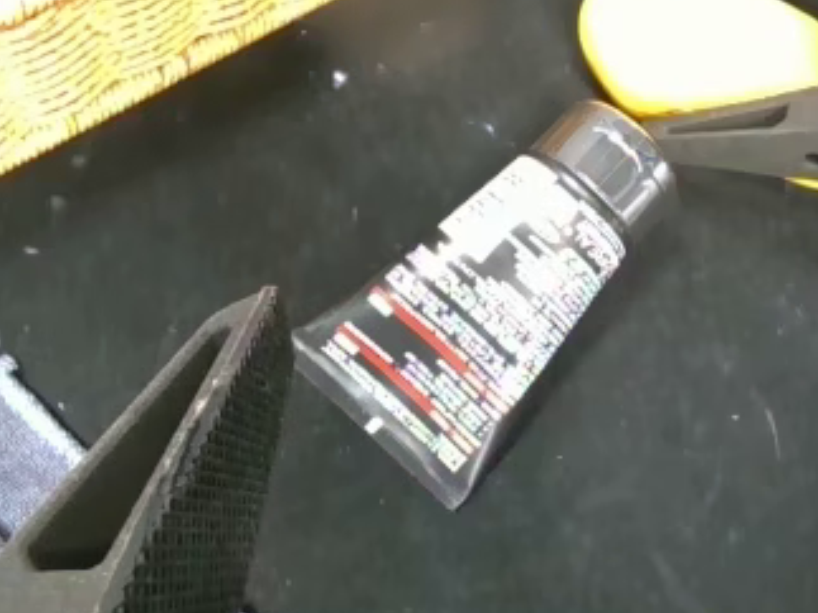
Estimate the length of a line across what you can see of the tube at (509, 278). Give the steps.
Physical size ≈ 13.1 cm
Edges: (366, 432), (645, 135)
Apparent size = sqrt((645 - 366)^2 + (432 - 135)^2) = 407 px
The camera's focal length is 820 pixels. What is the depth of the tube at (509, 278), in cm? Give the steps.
Distance from the camera = focal length * physical size / apparent size = 820 * 13.1 / 407 = 26.4 cm
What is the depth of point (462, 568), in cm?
25.4
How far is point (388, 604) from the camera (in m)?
0.246
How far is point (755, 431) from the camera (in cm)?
28.9
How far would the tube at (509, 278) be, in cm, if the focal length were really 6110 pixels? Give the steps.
Distance from the camera = focal length * physical size / apparent size = 6110 * 13.1 / 407 = 196.7 cm
